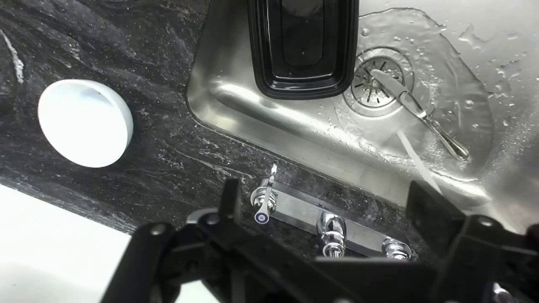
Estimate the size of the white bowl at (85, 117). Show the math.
True size ≈ 11.4 cm
Opposite edges: (40, 99), (128, 143)
Size in pixels = √((128 − 40)² + (143 − 99)²) = 98 px
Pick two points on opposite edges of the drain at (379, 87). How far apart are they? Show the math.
True size ≈ 11.3 cm
Opposite edges: (369, 116), (393, 49)
Size in pixels = √((393 − 369)² + (116 − 49)²) = 71 px
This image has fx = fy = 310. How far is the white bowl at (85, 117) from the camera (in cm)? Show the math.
Depth = focal length × true size ÷ size in pixels = 310 × 11.4 ÷ 98 = 36.1 cm
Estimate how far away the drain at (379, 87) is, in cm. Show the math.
Depth = focal length × true size ÷ size in pixels = 310 × 11.3 ÷ 71 = 49.3 cm
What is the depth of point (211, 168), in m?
0.446
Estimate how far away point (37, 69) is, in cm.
41.1
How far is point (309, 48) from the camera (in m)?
0.494
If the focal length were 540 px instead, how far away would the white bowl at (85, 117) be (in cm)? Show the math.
Depth = focal length × true size ÷ size in pixels = 540 × 11.4 ÷ 98 = 62.8 cm
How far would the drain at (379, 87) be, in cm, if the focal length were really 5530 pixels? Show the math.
Depth = focal length × true size ÷ size in pixels = 5530 × 11.3 ÷ 71 = 880.1 cm
